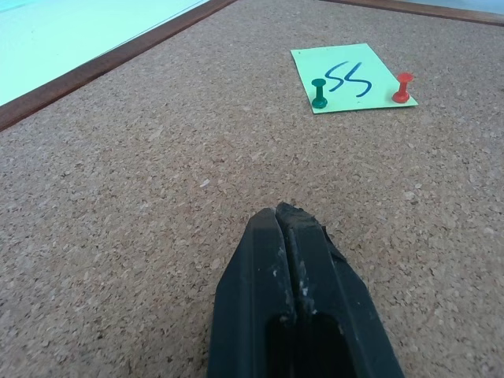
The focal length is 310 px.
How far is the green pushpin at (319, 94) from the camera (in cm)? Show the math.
Physical span ~ 1.6 cm
Edges: (319, 79), (319, 109)
Span in the image = 109 - 79 = 30 px
Depth = focal length * physical span / span in the image = 310 * 1.6 / 30 = 16.5 cm
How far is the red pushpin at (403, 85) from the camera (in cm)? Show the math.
Physical span ~ 1.4 cm
Edges: (400, 102), (406, 72)
Span in the image = sqrt((406 - 400)**2 + (102 - 72)**2) = 31 px
Depth = focal length * physical span / span in the image = 310 * 1.4 / 31 = 14.0 cm
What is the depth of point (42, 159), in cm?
13.5
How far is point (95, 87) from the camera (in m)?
0.176
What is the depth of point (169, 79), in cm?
17.9
